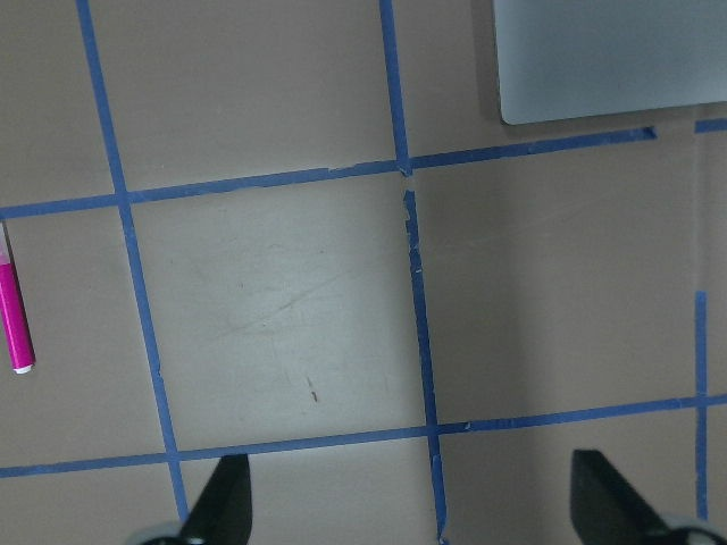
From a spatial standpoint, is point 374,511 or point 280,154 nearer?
point 280,154

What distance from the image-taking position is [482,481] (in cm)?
48.9

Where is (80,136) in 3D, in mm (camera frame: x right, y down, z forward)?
(-239, -115, 438)

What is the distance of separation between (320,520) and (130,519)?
7.21 inches

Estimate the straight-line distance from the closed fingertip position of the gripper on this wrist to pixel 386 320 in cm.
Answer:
30.3

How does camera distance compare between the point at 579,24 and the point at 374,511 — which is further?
the point at 374,511

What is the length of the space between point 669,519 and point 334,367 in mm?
346

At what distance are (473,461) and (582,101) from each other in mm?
326

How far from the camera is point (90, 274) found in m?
0.459

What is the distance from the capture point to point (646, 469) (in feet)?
1.587

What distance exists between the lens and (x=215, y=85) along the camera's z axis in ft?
1.409

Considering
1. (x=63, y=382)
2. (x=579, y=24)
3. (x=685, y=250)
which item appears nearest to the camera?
(x=579, y=24)

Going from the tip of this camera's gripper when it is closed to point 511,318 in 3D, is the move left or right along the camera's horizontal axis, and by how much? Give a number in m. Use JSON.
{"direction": "right", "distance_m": 0.114}

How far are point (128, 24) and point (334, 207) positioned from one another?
0.219 m

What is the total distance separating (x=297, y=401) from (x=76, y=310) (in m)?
0.211

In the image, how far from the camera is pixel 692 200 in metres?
0.438

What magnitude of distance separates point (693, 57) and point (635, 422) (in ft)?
1.022

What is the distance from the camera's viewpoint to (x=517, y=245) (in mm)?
449

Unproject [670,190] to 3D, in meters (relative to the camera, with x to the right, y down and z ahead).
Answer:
(0.253, -0.070, 0.437)

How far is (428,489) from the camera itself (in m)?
0.492

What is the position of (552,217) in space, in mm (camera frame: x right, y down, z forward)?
(157, -48, 444)

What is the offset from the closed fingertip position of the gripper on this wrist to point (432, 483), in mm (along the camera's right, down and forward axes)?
(49, 137, 330)

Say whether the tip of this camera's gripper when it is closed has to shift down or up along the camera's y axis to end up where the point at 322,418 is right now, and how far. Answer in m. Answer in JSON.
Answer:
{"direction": "down", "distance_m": 0.074}

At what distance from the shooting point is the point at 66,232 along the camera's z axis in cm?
45.3

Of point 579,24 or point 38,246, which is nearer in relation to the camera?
point 579,24

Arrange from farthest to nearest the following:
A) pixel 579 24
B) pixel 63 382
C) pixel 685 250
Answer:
pixel 63 382 → pixel 685 250 → pixel 579 24

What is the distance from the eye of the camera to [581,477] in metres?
0.139
